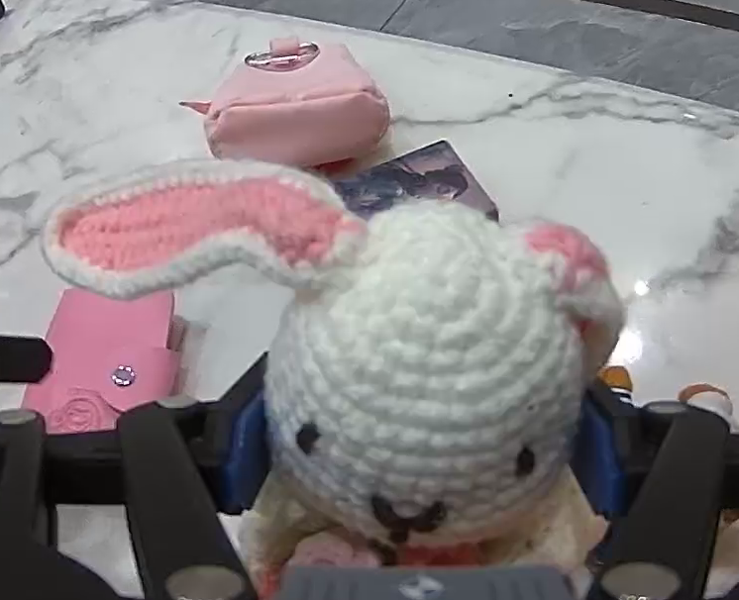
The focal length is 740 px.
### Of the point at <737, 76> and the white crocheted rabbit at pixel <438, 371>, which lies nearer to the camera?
white crocheted rabbit at pixel <438, 371>

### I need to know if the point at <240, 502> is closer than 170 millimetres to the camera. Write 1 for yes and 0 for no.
1

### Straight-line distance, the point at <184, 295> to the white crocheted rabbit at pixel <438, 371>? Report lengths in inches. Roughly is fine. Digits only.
11

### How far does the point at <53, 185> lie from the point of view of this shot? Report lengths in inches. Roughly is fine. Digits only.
17

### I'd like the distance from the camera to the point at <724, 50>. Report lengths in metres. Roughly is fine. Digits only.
1.03

